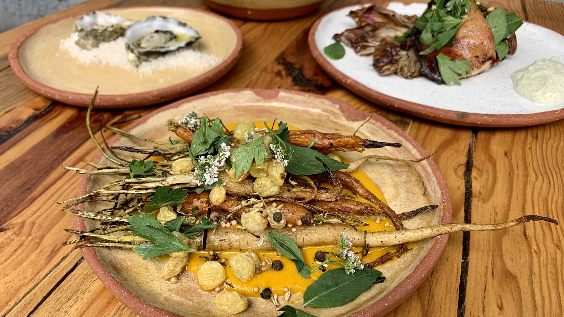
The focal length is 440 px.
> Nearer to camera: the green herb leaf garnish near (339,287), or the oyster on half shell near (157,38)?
green herb leaf garnish
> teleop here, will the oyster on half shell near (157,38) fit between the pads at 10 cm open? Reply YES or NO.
YES
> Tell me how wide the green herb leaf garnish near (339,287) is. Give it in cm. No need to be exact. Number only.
2
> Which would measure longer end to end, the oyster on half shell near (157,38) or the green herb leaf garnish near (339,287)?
oyster on half shell
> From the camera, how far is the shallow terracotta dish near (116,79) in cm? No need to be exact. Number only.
40
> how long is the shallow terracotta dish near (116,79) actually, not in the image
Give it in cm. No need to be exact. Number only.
21
